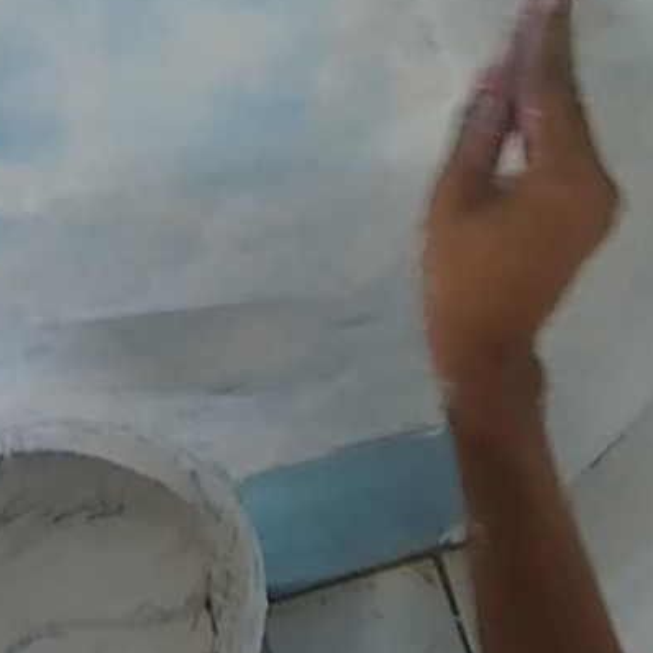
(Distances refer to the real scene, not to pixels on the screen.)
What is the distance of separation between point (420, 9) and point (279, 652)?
1.341 meters

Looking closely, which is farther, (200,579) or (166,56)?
(200,579)

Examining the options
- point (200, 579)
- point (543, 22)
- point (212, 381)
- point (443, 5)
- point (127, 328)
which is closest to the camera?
point (543, 22)

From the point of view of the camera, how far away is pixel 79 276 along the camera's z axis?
55.8cm

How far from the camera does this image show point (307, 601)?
1609 millimetres

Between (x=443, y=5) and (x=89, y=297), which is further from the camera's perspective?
(x=89, y=297)

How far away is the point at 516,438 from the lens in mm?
428

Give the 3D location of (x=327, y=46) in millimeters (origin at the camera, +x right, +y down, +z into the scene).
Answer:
(0, -130, 446)

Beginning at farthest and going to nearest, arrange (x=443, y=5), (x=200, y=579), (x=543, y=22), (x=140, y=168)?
(x=200, y=579)
(x=140, y=168)
(x=443, y=5)
(x=543, y=22)

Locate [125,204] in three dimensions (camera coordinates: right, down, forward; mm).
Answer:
(-107, -65, 510)

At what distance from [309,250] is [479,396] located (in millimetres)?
215

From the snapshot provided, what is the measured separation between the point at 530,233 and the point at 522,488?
0.364 ft

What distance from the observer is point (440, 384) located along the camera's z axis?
418mm

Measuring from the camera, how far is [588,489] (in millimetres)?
1260

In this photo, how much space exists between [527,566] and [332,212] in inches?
9.32

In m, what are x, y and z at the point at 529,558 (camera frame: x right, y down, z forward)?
(0.086, 0.099, 0.430)

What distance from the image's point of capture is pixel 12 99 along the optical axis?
409mm

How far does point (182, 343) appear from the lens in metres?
0.674

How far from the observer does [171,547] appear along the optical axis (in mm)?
552

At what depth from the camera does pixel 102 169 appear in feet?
1.567

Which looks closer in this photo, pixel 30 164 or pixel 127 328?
pixel 30 164

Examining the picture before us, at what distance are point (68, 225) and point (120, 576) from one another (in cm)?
19.7

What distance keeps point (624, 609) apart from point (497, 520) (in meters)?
0.944
